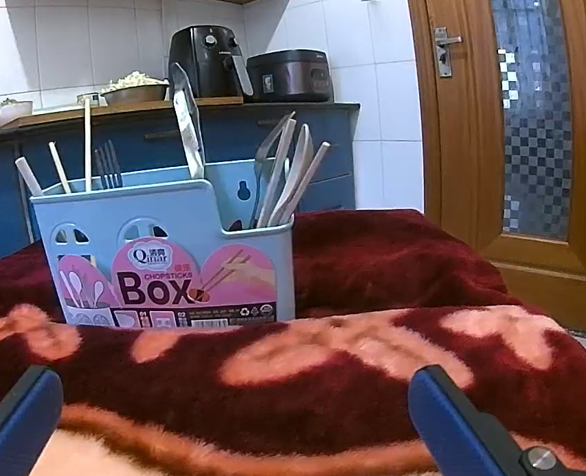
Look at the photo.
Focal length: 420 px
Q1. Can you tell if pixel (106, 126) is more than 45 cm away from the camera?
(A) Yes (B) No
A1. (A) Yes

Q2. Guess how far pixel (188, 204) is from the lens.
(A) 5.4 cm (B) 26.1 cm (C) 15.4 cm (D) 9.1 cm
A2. (B) 26.1 cm

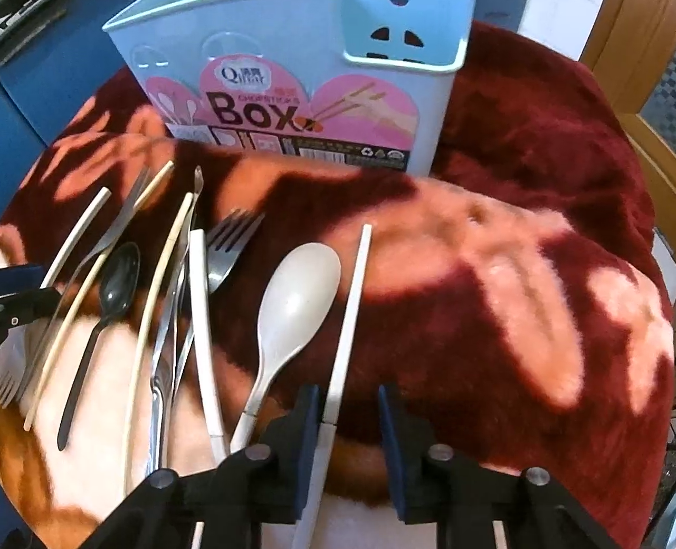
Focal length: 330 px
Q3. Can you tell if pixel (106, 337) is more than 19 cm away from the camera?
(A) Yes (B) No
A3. (B) No

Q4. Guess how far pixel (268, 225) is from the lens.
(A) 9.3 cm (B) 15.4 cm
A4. (B) 15.4 cm

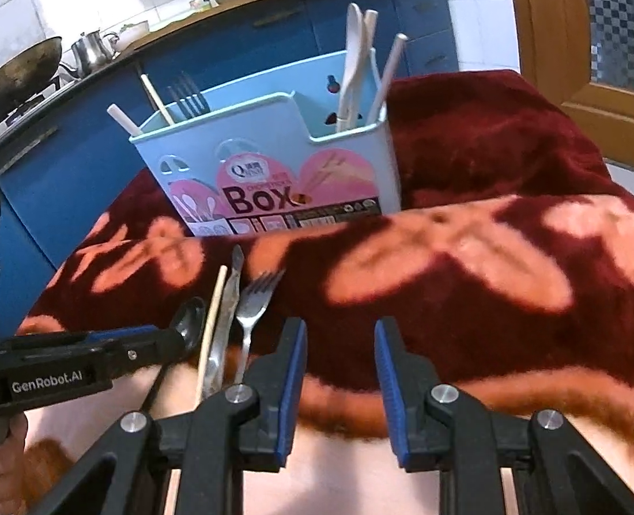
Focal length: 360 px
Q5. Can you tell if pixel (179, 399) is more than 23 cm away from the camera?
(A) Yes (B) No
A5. (B) No

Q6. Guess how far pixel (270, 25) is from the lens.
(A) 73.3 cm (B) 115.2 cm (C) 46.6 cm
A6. (A) 73.3 cm

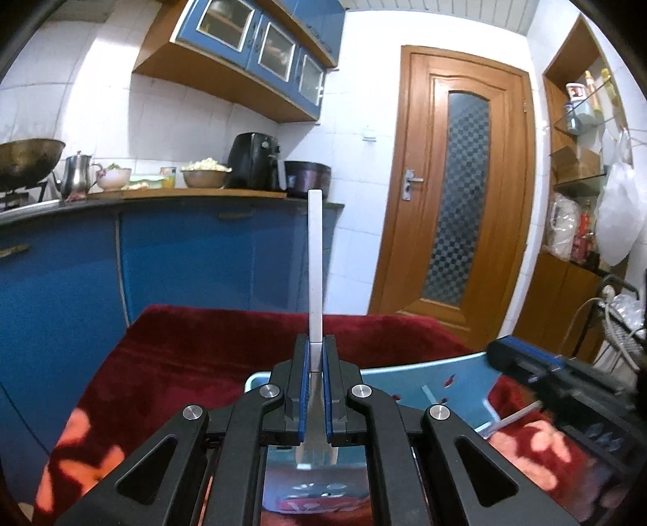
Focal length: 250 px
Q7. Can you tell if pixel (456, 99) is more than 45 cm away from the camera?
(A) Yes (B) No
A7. (A) Yes

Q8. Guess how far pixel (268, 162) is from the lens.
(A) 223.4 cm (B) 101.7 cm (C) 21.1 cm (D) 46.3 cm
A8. (B) 101.7 cm

